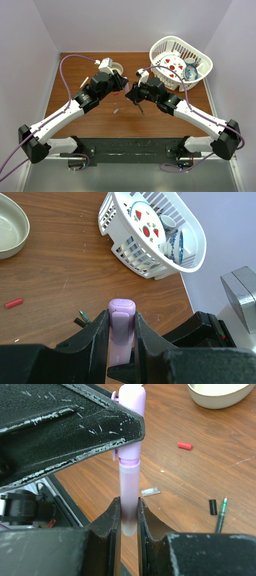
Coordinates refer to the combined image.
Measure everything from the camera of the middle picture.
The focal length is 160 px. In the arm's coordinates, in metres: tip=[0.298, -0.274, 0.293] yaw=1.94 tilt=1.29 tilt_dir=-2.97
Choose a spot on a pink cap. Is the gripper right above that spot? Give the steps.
Pink cap: at (122, 312)
Where the gripper would land: (121, 314)
Gap right in the image ≈ -0.009 m
Gap up in the image ≈ -0.002 m
Image right, in the arm's axes = (cos(yaw), sin(yaw)) = (cos(1.94), sin(1.94)) = (-0.361, 0.933)
Image up, in the arm's axes = (-sin(yaw), cos(yaw)) = (-0.933, -0.361)
Move = gap right × image right + gap up × image up = -0.009 × (-0.361, 0.933) + (-0.002) × (-0.933, -0.361) = (0.005, -0.008) m
New position = tip + move = (0.298, -0.274) + (0.005, -0.008) = (0.303, -0.282) m
Length of the move = √(0.005² + (-0.008)²) = 0.009 m
Lined up (within 0.02 m)? 0.009 < 0.02, so yes
